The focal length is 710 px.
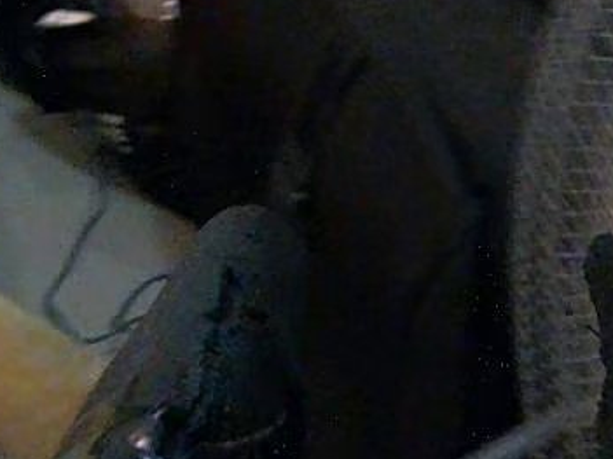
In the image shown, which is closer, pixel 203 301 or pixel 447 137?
pixel 203 301

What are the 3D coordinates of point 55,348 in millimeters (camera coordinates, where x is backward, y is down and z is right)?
(-586, 91, -193)

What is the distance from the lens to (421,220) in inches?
16.37

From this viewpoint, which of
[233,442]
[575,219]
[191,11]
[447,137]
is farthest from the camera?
[191,11]

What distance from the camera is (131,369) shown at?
0.225 ft

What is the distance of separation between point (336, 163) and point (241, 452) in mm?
433

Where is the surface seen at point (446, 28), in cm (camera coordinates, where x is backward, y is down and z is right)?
(-46.8, -13.6, 9.4)

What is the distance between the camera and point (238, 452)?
0.069 metres

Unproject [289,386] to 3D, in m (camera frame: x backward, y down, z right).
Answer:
(-0.080, 0.017, -0.002)

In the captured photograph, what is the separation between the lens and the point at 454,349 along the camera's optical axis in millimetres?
425

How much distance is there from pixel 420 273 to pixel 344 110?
125mm

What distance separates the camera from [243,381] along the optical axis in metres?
0.071

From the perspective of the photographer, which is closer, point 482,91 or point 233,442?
point 233,442

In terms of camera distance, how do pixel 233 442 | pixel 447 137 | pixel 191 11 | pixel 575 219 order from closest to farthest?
1. pixel 233 442
2. pixel 575 219
3. pixel 447 137
4. pixel 191 11

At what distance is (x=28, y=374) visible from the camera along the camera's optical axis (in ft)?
1.891

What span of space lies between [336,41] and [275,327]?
42.5cm

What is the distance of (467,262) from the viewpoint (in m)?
0.394

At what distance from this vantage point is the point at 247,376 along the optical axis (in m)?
0.072

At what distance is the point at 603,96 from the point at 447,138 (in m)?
0.158

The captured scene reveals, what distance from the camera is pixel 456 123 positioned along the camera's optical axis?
1.314 feet

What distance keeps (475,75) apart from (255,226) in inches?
14.54
